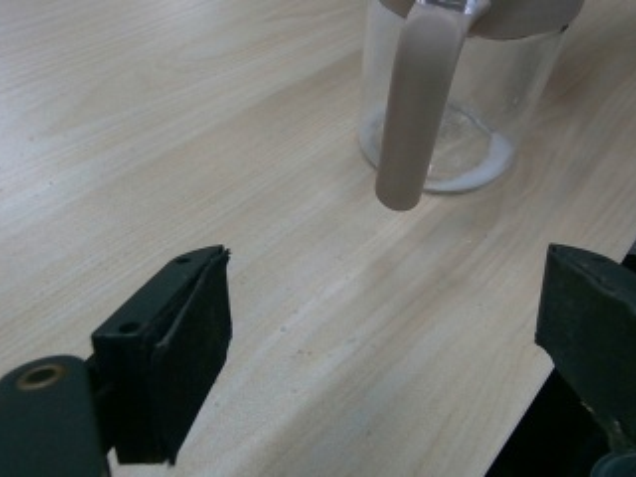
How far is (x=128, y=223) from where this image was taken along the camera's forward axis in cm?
19.1

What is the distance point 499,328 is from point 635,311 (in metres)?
0.098

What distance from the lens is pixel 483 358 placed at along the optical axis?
151 mm

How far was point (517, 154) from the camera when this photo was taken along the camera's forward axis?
21.8 cm

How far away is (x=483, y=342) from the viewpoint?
155 mm

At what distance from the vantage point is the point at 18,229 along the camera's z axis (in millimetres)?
190

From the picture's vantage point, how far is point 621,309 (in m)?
0.067

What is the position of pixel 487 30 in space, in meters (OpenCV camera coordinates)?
(0.055, -0.067, 0.134)

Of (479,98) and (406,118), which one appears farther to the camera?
(479,98)

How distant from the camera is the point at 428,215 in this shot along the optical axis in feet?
0.632

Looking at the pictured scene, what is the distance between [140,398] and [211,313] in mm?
24

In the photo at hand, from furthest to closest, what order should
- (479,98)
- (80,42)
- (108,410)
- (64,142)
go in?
(80,42)
(64,142)
(479,98)
(108,410)

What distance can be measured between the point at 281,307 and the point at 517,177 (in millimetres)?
133

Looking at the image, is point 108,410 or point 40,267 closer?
point 108,410

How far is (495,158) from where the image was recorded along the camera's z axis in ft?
0.626

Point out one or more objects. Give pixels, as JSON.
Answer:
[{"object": "jug", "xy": [448, 128]}]

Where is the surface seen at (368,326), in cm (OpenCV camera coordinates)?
(1.9, 3.3, 15.9)

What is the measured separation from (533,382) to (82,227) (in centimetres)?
18.9
